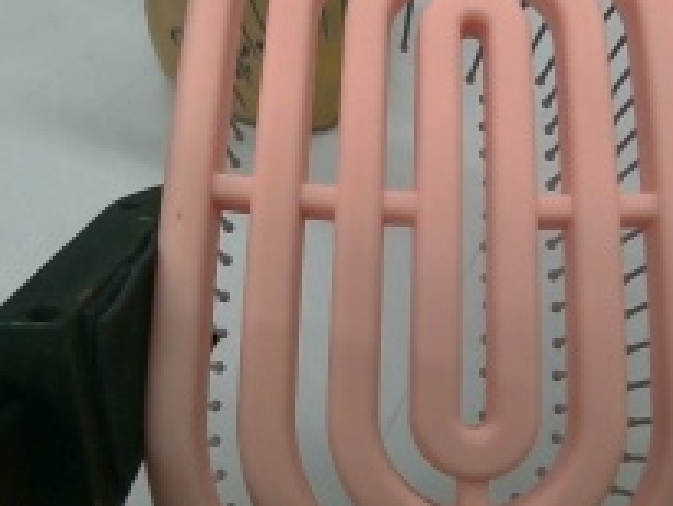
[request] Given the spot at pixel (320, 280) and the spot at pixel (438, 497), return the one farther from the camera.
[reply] the spot at pixel (320, 280)
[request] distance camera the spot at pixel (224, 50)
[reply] 8.3 centimeters
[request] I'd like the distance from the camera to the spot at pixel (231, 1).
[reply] 8.5 centimeters
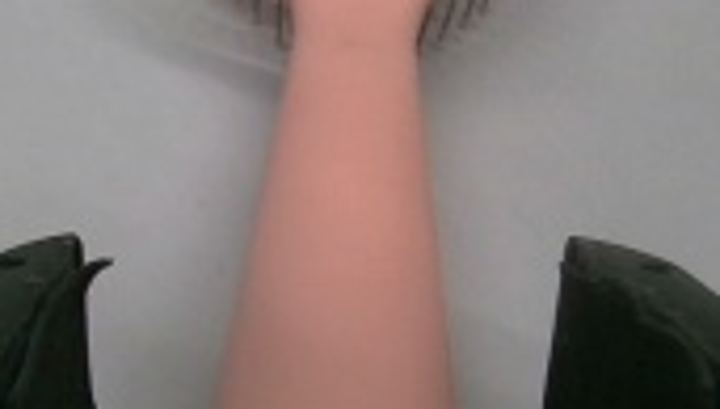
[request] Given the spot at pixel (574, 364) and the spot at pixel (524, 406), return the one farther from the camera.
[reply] the spot at pixel (524, 406)
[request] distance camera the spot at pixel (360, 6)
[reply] 14.8 centimeters
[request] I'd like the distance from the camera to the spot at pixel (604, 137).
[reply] 17.4 centimeters
